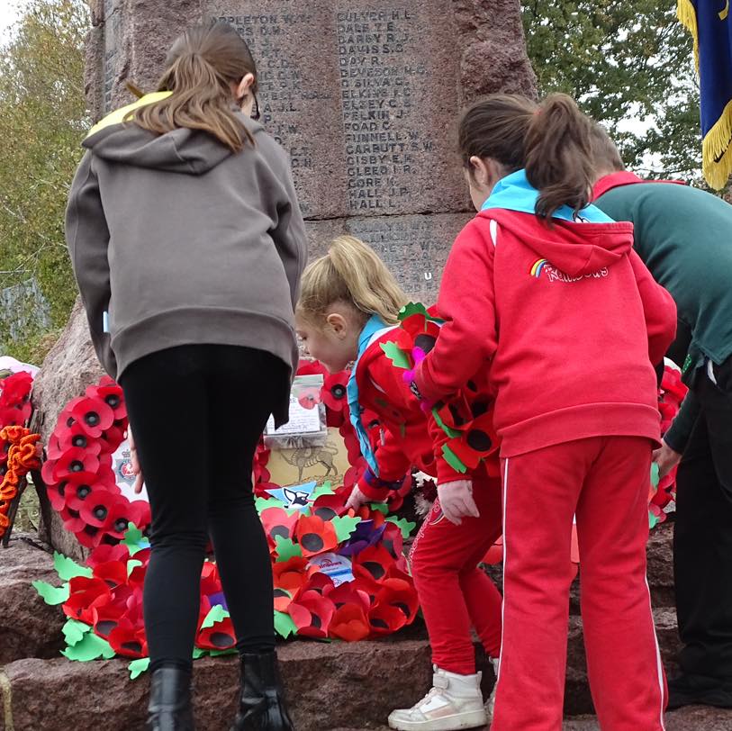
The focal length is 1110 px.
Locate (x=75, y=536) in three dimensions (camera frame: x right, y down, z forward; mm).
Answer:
(-1003, 591, 3838)

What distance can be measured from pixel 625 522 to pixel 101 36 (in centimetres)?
418

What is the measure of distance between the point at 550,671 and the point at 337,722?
32.5 inches

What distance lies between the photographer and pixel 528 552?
7.54 ft

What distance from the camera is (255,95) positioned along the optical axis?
2600 millimetres

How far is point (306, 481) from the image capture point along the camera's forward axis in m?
3.93

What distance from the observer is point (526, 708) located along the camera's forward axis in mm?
2227

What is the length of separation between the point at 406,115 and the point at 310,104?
0.45 metres

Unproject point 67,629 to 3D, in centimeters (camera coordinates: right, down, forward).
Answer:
(-80, 70, 297)

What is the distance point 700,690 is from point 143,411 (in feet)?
5.20

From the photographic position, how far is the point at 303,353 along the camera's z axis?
4.43 meters

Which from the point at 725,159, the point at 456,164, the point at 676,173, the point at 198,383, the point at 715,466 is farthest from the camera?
the point at 676,173

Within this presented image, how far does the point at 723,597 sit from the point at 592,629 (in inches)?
26.1

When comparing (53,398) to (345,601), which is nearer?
(345,601)

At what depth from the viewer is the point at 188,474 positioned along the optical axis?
2264 mm

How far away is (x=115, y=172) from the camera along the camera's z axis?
2373mm

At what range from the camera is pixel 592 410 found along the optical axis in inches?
89.4

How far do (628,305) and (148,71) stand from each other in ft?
9.88

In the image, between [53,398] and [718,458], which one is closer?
[718,458]

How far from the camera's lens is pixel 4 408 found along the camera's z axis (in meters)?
4.54

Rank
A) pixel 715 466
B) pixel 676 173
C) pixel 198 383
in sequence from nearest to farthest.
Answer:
1. pixel 198 383
2. pixel 715 466
3. pixel 676 173

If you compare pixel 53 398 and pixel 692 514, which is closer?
pixel 692 514

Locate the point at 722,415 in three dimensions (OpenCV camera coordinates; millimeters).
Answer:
(840, 118, 2623)
